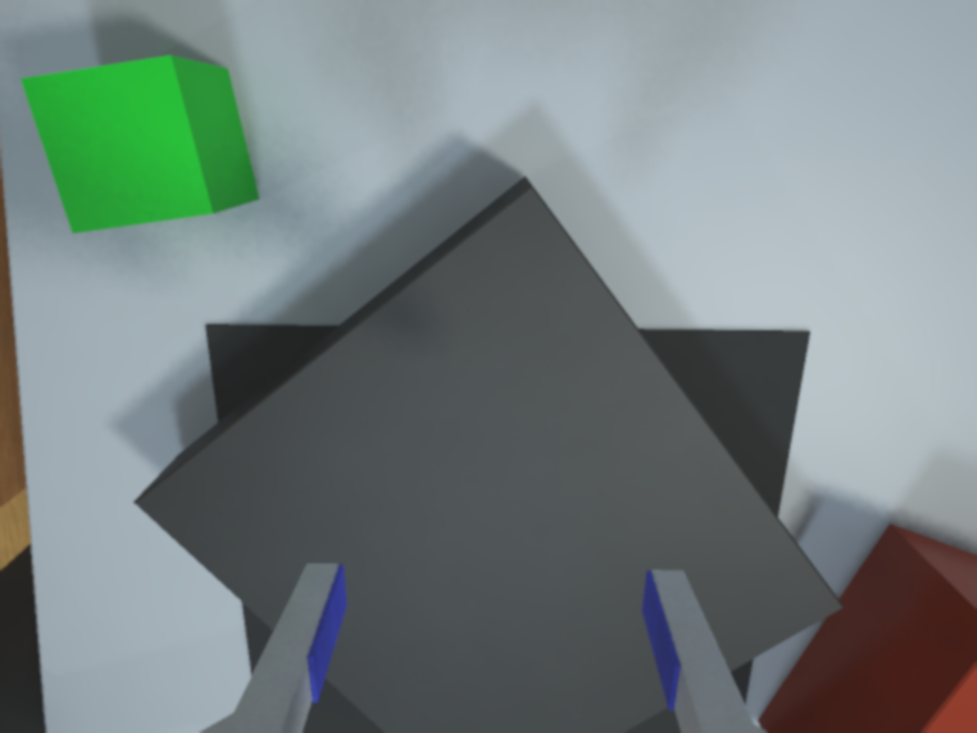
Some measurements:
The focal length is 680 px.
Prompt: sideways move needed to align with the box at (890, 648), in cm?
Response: right 15 centimeters

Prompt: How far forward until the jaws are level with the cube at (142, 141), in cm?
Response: around 9 centimeters

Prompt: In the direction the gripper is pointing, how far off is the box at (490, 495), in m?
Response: around 0.09 meters

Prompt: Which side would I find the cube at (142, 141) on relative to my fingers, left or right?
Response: left

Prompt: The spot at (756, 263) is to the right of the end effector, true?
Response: yes

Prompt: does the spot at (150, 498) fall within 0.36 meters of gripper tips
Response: yes

